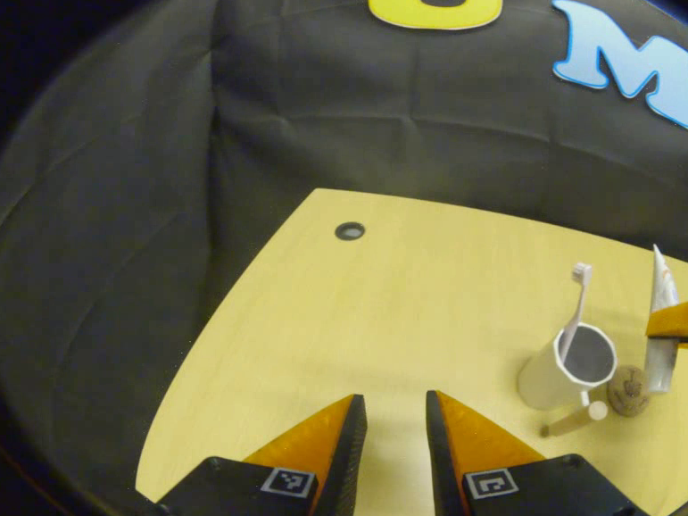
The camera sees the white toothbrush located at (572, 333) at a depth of 199 millimeters.
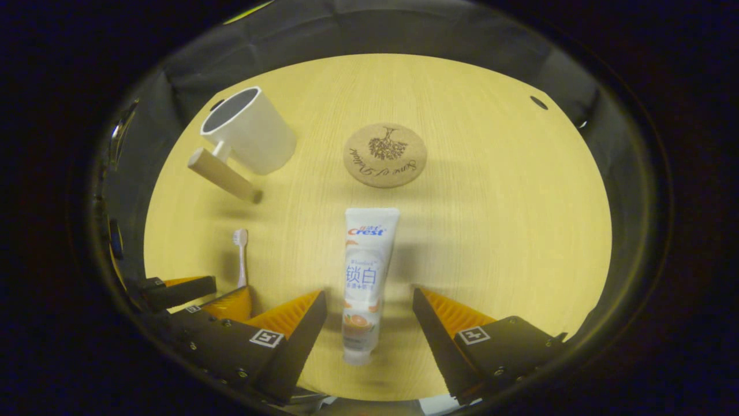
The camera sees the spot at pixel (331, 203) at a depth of 180 millimeters.
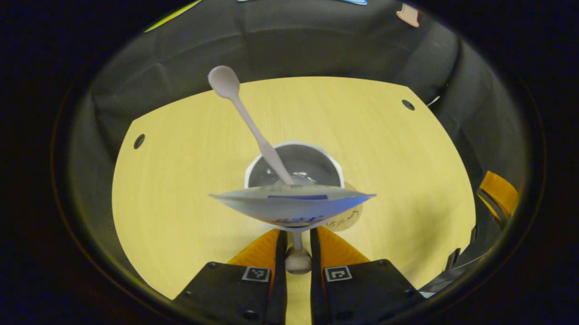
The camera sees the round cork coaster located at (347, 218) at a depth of 212 millimeters.
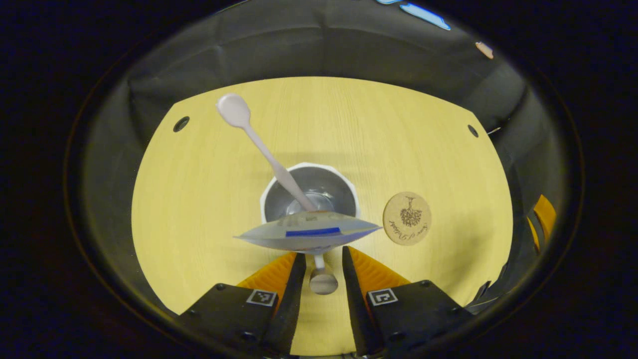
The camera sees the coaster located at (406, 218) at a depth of 212 millimeters.
